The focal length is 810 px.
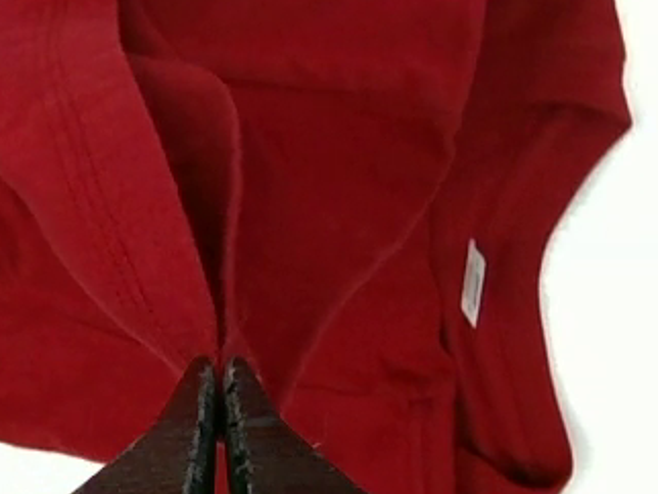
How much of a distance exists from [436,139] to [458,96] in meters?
0.017

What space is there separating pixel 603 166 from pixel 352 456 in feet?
0.499

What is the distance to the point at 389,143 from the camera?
0.298m

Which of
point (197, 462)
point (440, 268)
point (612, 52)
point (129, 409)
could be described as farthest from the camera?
point (129, 409)

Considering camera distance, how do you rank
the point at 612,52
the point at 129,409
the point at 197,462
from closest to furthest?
1. the point at 197,462
2. the point at 612,52
3. the point at 129,409

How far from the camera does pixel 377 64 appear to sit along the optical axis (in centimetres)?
29.3

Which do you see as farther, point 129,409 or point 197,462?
point 129,409

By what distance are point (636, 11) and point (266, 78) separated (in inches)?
5.11

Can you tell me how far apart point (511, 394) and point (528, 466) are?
31 mm

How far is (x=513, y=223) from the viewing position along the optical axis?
1.018ft

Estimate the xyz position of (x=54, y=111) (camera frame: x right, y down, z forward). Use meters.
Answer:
(-0.076, -0.038, 0.216)

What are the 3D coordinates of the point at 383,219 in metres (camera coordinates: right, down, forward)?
(0.018, -0.010, 0.290)

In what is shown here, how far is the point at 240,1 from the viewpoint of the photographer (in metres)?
0.299

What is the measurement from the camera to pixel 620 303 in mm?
313

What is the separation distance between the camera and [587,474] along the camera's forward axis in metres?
0.331

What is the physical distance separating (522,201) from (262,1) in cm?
12.1

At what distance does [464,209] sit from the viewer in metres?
0.314

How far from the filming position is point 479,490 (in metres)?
0.330

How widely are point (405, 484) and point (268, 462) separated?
0.256 metres

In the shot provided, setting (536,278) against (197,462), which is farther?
(536,278)

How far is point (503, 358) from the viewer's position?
321mm

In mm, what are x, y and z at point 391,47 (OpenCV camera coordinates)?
(21, -71, 291)

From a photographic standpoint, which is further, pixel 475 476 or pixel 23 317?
pixel 23 317
